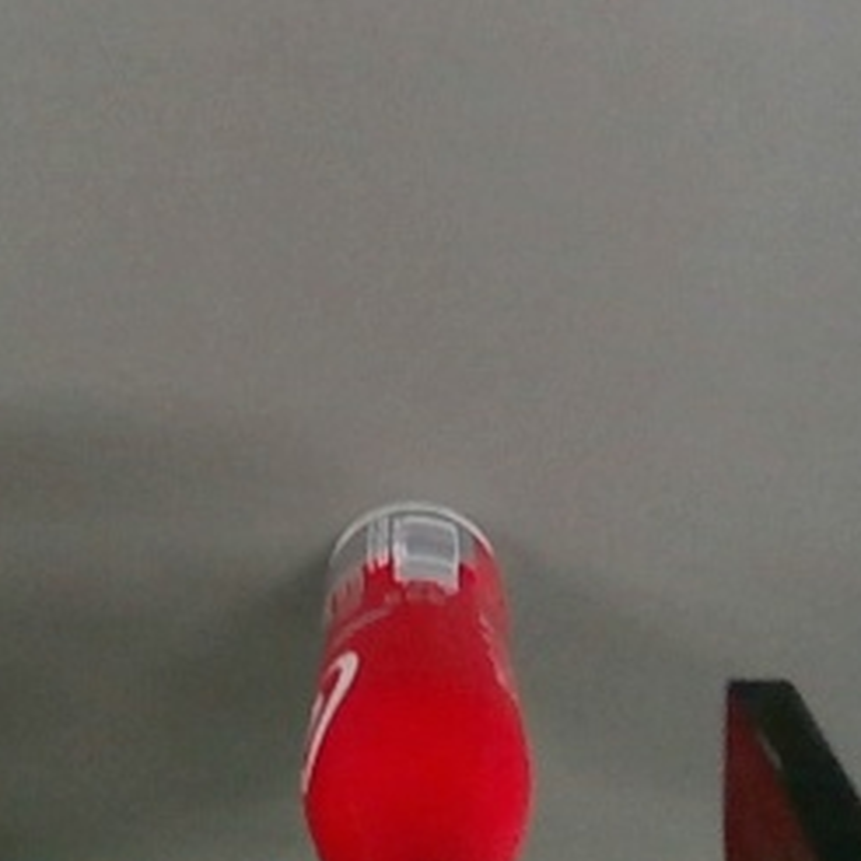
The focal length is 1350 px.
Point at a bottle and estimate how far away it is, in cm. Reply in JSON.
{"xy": [418, 750], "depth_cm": 28.1}
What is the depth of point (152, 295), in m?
0.390
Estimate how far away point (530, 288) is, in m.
0.393
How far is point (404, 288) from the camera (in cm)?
39.2
